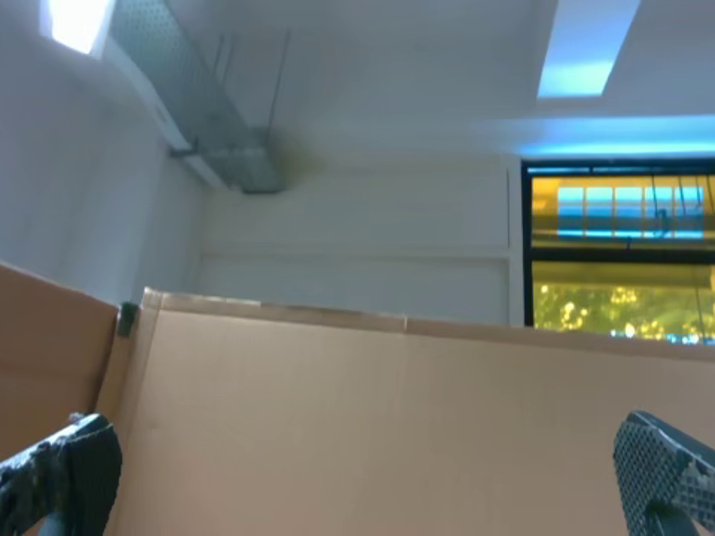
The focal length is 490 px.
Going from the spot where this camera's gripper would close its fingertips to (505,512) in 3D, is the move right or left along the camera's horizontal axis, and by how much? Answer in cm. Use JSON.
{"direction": "right", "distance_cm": 23.6}

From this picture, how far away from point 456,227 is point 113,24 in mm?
1848

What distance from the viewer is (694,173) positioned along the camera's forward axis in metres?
2.450

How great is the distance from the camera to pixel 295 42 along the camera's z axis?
2.788m

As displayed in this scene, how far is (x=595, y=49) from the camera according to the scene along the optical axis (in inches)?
77.03

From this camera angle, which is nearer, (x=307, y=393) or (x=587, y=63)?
(x=307, y=393)

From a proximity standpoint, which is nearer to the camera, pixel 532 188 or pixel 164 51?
pixel 164 51

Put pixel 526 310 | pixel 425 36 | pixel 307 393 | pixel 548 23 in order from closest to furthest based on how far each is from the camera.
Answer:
pixel 307 393
pixel 548 23
pixel 526 310
pixel 425 36

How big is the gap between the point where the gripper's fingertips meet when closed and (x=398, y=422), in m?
0.775

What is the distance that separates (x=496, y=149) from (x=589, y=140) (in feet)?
1.513

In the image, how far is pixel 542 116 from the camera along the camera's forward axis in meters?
2.292

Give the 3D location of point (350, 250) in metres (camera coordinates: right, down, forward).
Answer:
(-0.035, -0.096, 2.732)

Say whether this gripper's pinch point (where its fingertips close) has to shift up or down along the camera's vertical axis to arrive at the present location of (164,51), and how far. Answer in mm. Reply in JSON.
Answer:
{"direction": "up", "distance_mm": 980}

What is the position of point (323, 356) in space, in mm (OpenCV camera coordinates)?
(-60, 162, 887)

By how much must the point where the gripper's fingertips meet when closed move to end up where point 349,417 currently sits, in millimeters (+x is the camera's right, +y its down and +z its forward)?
(-15, 228, 751)

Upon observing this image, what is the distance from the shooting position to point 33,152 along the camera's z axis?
7.788 feet

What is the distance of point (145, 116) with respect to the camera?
2.717 m

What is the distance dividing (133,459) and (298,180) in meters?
2.267

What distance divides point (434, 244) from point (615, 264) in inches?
37.28

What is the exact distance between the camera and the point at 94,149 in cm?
271.0

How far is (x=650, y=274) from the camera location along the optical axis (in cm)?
241.3

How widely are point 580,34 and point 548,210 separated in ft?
3.157

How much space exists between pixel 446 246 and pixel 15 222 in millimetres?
2118

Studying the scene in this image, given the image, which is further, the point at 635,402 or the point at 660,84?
the point at 660,84

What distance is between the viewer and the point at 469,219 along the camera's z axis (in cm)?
264.0

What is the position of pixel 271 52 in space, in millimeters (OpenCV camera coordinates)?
(-493, -1244, 2800)

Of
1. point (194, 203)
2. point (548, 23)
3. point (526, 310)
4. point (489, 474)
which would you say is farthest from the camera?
point (194, 203)
